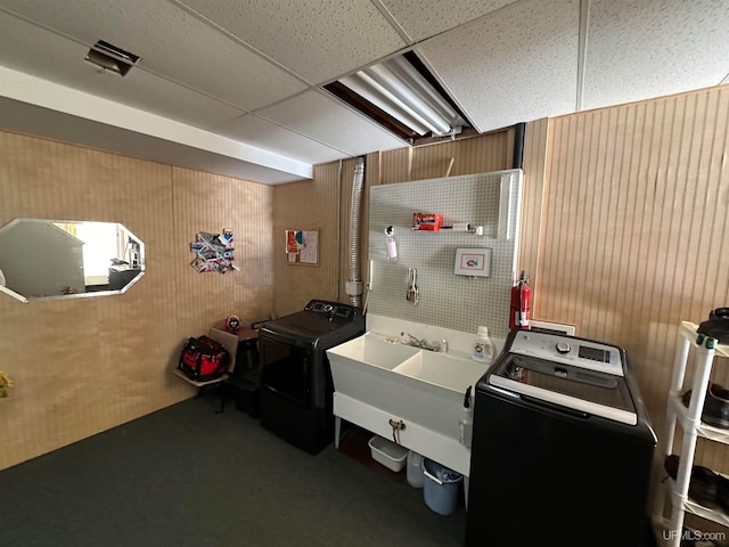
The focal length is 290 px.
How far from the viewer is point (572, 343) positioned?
156 centimetres

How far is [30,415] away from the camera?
2.07 metres

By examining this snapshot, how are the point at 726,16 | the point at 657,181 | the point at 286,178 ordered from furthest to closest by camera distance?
the point at 286,178
the point at 657,181
the point at 726,16

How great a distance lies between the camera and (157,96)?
1690 millimetres

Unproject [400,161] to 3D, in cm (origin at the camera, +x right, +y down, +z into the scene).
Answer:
(30, -95, 243)

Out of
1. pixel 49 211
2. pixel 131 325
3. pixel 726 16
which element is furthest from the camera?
pixel 131 325

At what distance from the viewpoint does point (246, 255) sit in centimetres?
331

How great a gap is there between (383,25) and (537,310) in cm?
176

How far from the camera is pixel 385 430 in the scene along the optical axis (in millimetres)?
1902

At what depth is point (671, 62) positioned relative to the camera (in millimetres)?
1222

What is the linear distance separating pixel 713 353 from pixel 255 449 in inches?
106

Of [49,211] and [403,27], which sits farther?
[49,211]

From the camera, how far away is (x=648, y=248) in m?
1.55

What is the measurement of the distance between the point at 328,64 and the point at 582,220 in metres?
1.65

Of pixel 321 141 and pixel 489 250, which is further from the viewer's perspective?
pixel 321 141

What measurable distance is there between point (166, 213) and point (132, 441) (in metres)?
1.93

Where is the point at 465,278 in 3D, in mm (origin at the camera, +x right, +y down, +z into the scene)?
(702, 36, 2004)

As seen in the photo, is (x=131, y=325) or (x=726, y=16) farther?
(x=131, y=325)

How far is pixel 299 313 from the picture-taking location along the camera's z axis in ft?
9.05

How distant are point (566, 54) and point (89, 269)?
132 inches

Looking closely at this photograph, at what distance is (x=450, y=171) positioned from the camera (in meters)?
2.19

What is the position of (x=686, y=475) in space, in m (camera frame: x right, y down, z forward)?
(1.36, 0.86, 1.22)

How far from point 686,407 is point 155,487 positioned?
118 inches
